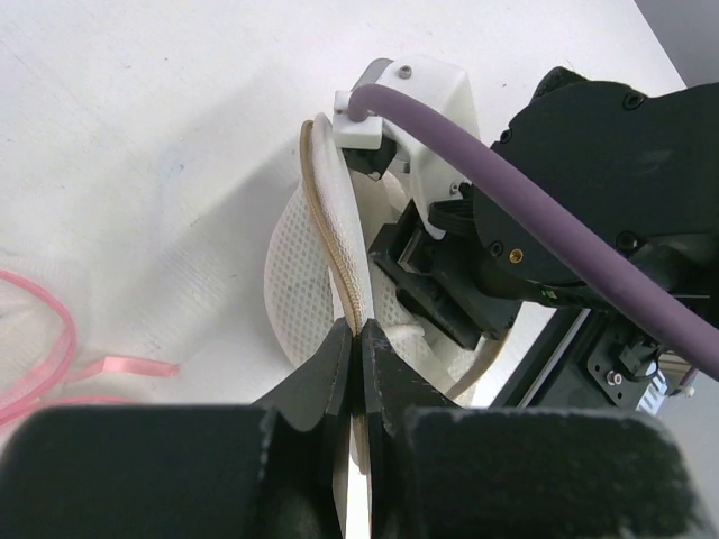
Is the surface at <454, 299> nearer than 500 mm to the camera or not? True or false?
true
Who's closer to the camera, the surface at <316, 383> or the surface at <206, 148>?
the surface at <316, 383>
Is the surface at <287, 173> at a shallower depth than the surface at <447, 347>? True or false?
false
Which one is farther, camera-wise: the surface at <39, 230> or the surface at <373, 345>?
the surface at <39, 230>
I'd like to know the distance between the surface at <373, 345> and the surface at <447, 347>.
143 mm
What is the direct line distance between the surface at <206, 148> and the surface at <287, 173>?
56 mm
